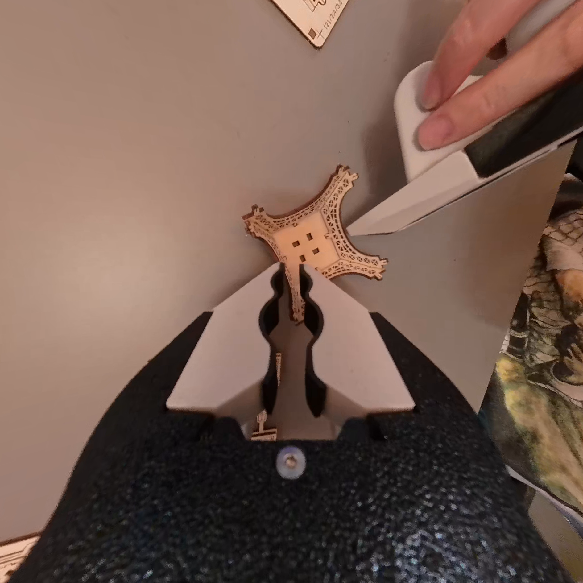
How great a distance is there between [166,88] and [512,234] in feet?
0.987

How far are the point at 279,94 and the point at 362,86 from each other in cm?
6.0

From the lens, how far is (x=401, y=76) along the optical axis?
0.174 metres

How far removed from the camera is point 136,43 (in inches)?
4.94

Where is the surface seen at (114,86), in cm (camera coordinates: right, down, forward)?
(-8.9, -10.3, 12.6)

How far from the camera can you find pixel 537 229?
0.246 m

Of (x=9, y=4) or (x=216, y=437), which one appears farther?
(x=9, y=4)

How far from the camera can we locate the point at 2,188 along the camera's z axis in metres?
0.118

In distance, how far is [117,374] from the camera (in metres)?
0.146

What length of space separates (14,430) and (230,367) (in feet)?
0.499

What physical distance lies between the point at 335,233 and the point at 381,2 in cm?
15.1

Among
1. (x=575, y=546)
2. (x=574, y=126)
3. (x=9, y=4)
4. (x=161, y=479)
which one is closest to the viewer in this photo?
(x=161, y=479)

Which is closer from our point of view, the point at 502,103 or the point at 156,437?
the point at 156,437

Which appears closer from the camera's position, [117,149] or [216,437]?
[216,437]

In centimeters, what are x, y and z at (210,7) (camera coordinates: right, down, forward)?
(-4.3, -15.2, 13.3)

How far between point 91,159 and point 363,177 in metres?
0.162

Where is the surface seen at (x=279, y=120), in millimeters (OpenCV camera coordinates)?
(-8, -106, 153)

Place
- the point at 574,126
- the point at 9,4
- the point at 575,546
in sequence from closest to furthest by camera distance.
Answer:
the point at 574,126 → the point at 9,4 → the point at 575,546

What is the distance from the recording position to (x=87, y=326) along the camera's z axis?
0.452 feet

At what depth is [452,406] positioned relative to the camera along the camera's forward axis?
0.211 feet

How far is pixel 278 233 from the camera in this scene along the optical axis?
0.157 metres

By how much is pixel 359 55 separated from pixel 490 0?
0.105 meters

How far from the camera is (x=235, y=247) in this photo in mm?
157
